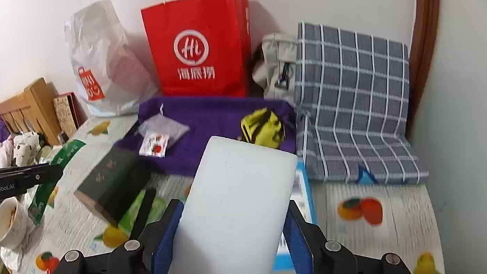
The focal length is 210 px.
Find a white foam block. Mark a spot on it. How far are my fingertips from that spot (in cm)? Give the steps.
Where the fingertips would meet: pixel (234, 208), depth ~ 12.9 cm
White foam block: pixel (229, 232), depth ~ 9.3 cm
Forward = object depth - fingertip depth = 9.3 - 12.9 = -3.6 cm
Right of the fingertips ~ -0.3 cm
Down from the fingertips ~ 0.1 cm
Distance = sqrt(forward**2 + right**2 + down**2) = sqrt((-3.6)**2 + (-0.3)**2 + 0.1**2) = 3.6 cm
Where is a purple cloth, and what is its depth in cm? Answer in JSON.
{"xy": [207, 116], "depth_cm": 49.2}
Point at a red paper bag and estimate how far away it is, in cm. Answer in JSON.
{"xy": [198, 38], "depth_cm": 41.9}
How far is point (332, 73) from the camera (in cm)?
35.9
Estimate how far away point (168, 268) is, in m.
0.079
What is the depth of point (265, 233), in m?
0.092
